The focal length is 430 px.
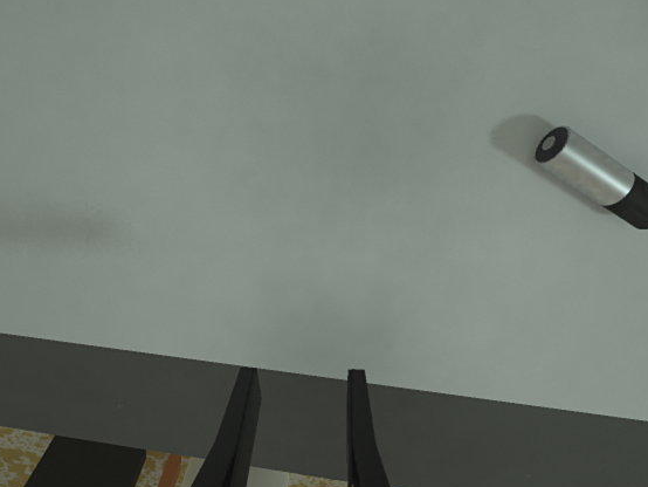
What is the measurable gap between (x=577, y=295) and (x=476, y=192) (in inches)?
2.84

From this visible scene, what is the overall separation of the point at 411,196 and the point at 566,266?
0.246ft

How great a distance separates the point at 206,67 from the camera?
0.142 m

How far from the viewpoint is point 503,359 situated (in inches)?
8.24

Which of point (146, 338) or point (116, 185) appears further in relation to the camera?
point (146, 338)

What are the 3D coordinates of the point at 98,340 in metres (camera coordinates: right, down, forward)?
(-0.110, 0.047, 0.214)

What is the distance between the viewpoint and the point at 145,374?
0.229 meters

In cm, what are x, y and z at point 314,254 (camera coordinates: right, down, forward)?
(-0.4, 0.5, 18.0)

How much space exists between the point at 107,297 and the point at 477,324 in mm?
170

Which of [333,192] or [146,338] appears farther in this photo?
[146,338]

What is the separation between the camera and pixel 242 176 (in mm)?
162

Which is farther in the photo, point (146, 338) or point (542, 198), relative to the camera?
point (146, 338)

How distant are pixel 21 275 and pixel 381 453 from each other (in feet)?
0.705

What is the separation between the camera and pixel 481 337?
0.662 ft

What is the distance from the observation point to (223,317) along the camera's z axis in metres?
0.202

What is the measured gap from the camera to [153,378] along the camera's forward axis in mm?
231

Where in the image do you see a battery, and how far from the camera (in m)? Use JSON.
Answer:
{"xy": [601, 178], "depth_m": 0.141}

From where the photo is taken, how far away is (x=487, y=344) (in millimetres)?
204
